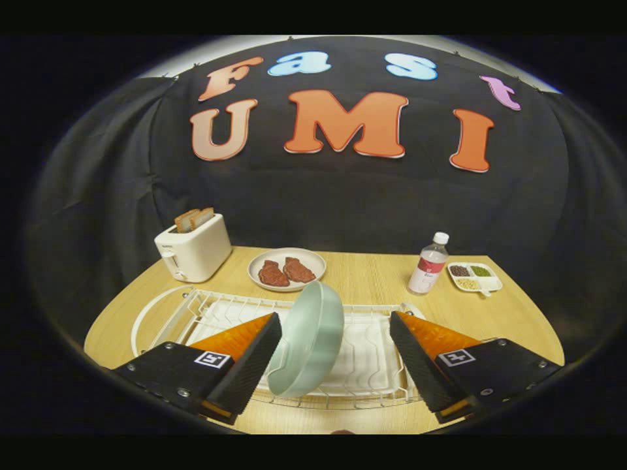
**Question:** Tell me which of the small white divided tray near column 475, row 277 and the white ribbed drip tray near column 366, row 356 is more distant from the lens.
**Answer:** Farther: the small white divided tray

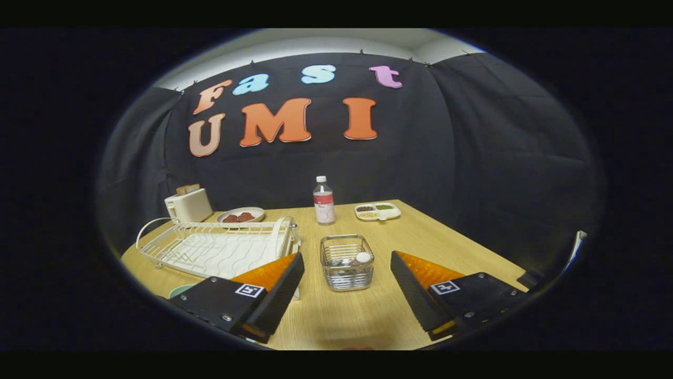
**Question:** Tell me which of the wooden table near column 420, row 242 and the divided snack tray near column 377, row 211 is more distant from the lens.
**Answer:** Farther: the divided snack tray

